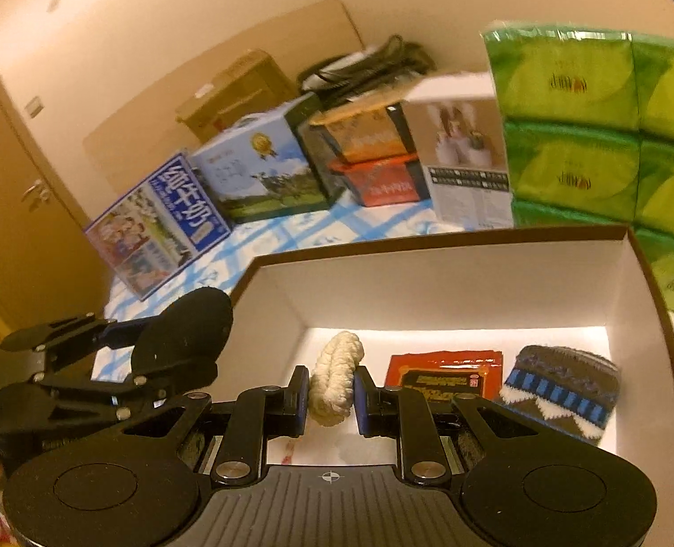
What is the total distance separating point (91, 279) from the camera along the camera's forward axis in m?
1.368

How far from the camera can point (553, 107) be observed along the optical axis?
207 mm

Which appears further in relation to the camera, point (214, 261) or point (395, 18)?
point (395, 18)

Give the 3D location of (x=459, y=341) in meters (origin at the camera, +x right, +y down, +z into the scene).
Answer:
(0.116, 0.063, 0.296)

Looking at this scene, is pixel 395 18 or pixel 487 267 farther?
pixel 395 18

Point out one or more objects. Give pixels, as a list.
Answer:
- braided cream ring [337, 377]

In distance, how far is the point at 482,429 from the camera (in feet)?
0.237

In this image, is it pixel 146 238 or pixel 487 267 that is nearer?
pixel 487 267

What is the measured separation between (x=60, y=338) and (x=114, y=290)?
829mm

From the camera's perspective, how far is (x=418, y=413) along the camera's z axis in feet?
0.275

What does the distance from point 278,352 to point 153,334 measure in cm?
17.2

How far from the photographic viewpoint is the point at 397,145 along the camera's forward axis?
45.5cm

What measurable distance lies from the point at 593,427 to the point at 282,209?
62.5 cm

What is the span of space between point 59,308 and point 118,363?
135.7 cm

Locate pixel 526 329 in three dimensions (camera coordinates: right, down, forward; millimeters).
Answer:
(177, 50, 271)

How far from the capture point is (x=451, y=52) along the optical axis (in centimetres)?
92.3

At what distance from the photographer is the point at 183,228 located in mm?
674

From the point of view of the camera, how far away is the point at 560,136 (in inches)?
8.60
